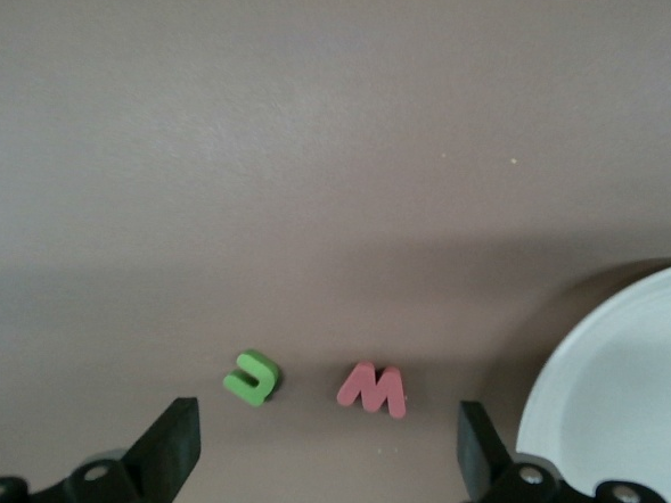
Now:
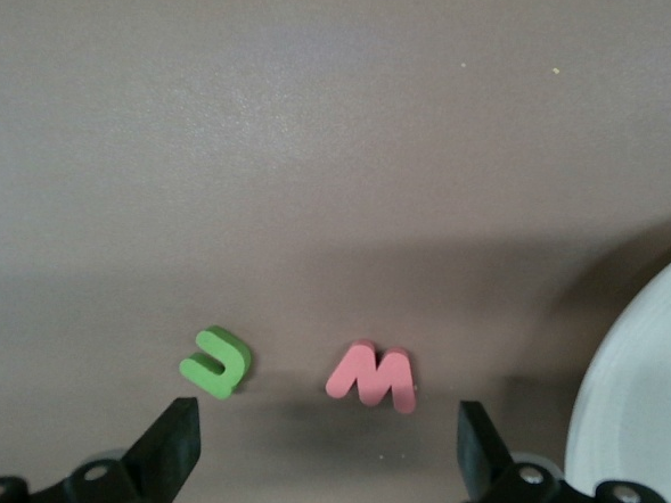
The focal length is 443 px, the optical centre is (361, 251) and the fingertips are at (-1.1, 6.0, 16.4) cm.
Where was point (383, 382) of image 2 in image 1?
[381, 394]
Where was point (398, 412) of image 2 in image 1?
[392, 417]
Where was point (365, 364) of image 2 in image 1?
[367, 380]
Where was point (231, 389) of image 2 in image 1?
[264, 399]
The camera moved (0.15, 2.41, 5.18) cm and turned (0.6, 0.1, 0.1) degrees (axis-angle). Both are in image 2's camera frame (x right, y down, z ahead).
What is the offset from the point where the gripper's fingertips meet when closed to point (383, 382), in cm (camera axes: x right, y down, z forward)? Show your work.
In image 1: (381, 394)
Lens distortion: small
Corrected for the turn = (381, 394) rotated by (-0.6, -0.1, -0.1) degrees = (381, 399)
Parallax in y = 399 − 382 = 17 px
Pixels from centre = 399 − 251 = 148 px
Depth = (focal length × move down − pixels from centre × move ahead) / parallax = (443 × 2.41 − 148 × 5.18) / 17 = (1067.63 − 766.64) / 17 = 300.99 / 17 = 17.7 cm
Right of the camera = (x − centre x) × depth / focal length = (383 − 361) × 17.7 / 443 = 0.9 cm
Down from the camera = (y − centre y) × depth / focal length = (382 − 251) × 17.7 / 443 = 5.2 cm
Offset = (right, down, depth) − fingertips = (0.9, 5.2, 17.7) − (-1.1, 6.0, 16.4) = (2.0, -0.8, 1.3) cm
If I closed now, would that point be between the fingertips? maybe
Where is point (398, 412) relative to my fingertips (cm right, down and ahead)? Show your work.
In image 1: (392, 417)
Lens distortion: small
Corrected for the turn = (392, 417) rotated by (-0.6, -0.1, -0.1) degrees = (392, 422)
Parallax in y = 422 − 412 = 10 px
Pixels from centre = 422 − 251 = 171 px
Depth = (focal length × move down − pixels from centre × move ahead) / parallax = (443 × 2.41 − 171 × 5.18) / 10 = (1067.63 − 885.78) / 10 = 181.85 / 10 = 18.2 cm
Right of the camera = (x − centre x) × depth / focal length = (398 − 361) × 18.2 / 443 = 1.5 cm
Down from the camera = (y − centre y) × depth / focal length = (412 − 251) × 18.2 / 443 = 6.6 cm
Offset = (right, down, depth) − fingertips = (1.5, 6.6, 18.2) − (-1.1, 6.0, 16.4) = (2.6, 0.6, 1.8) cm
If I closed now, would that point be between the fingertips? no
